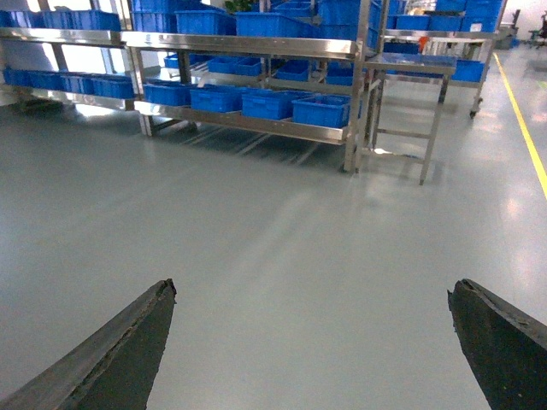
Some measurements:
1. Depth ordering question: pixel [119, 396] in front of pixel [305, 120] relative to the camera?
Yes.
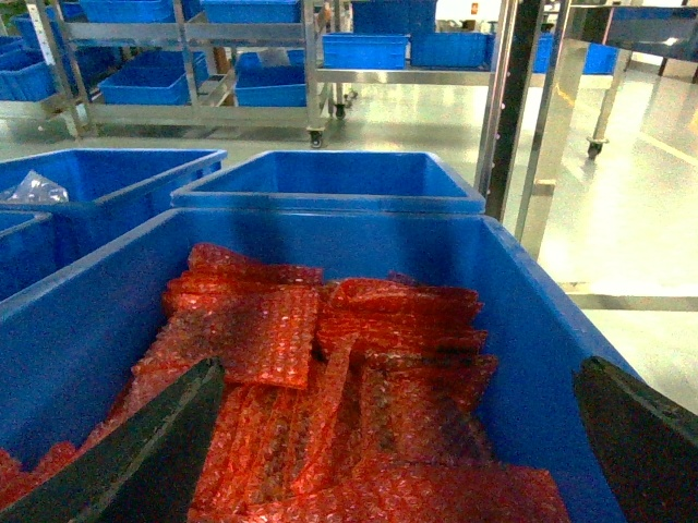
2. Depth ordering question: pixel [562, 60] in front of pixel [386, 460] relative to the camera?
No.
